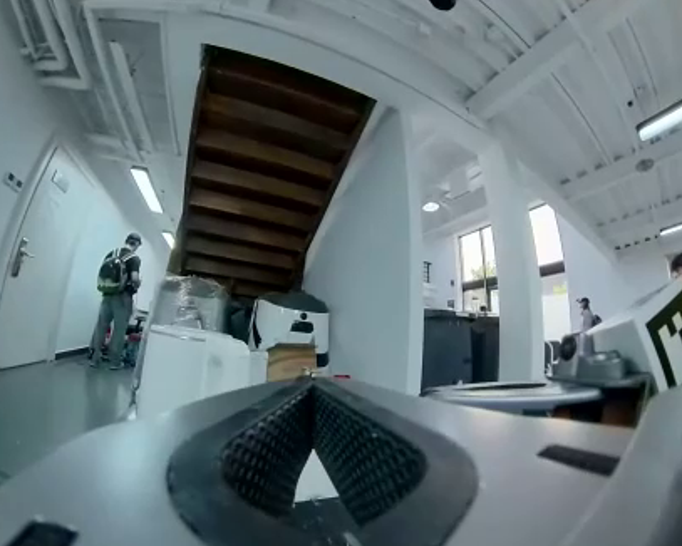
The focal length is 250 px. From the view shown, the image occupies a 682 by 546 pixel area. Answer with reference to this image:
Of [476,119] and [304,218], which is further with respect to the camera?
[304,218]

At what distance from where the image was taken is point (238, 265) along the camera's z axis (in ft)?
8.918

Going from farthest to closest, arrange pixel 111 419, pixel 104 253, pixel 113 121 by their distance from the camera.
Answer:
1. pixel 104 253
2. pixel 113 121
3. pixel 111 419

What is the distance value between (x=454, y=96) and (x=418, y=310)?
1.626 m

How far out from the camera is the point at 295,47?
1152 millimetres

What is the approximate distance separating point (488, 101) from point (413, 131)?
0.681 metres

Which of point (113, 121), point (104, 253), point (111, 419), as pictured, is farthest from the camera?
point (104, 253)

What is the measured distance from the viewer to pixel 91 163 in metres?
1.909

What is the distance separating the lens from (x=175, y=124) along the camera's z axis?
172.4 centimetres

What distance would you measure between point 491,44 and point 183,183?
3.500m

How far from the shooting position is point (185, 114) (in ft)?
5.348

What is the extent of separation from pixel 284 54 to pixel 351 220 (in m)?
1.349

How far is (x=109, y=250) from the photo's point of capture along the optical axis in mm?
2800

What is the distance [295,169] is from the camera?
6.578ft

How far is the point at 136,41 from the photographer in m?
1.004

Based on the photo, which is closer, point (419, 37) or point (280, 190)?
point (419, 37)

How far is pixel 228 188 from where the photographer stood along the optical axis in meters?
2.054

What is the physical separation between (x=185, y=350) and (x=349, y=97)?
6.783 feet

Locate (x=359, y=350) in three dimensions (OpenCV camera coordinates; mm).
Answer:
(127, 521, 1674)

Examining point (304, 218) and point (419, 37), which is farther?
point (304, 218)

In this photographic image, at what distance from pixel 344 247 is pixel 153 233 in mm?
3843

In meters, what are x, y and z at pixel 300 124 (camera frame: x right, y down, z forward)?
(-0.296, -1.161, 1.760)

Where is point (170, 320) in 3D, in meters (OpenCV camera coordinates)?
(-1.125, 0.341, 1.456)
